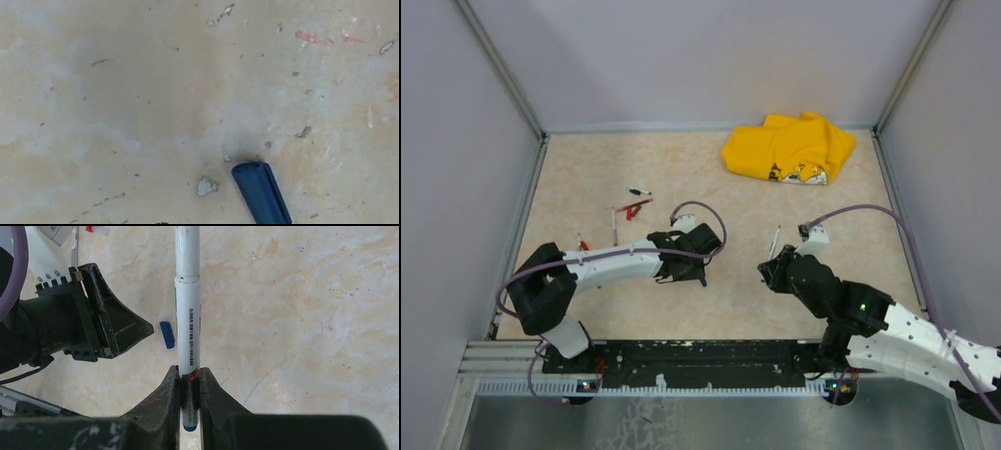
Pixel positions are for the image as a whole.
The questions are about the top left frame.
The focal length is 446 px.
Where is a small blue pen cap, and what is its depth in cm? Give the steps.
Pixel: (261, 196)
Edge pixels: (246, 205), (279, 189)
Size in the image = √((279 − 246)² + (205 − 189)²) = 37 px
Actual size ≈ 1.4 cm
Distance = focal length × actual size / size in the image = 446 × 1.4 / 37 = 16.9 cm
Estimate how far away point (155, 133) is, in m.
0.17
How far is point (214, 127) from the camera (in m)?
0.17
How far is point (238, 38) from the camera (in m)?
0.15
